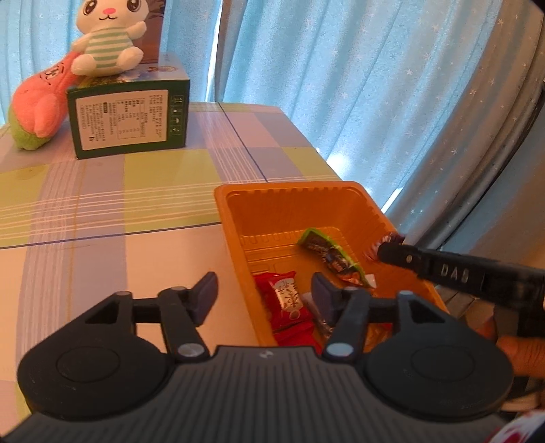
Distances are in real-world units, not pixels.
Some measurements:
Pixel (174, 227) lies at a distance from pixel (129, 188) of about 10.0 cm.
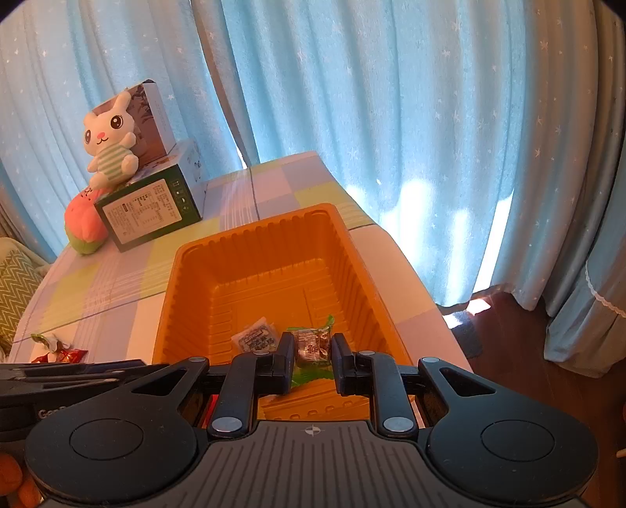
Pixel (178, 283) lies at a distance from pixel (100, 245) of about 45.9 cm.
